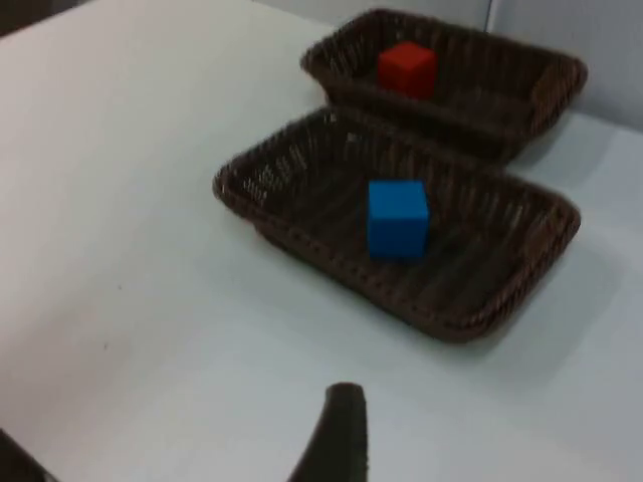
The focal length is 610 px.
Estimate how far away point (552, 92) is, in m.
0.67
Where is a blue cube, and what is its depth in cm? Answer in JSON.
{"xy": [398, 208], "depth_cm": 52.3}
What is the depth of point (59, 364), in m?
0.49
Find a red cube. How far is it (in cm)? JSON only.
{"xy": [407, 67], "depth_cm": 68.9}
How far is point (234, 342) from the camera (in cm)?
50.4
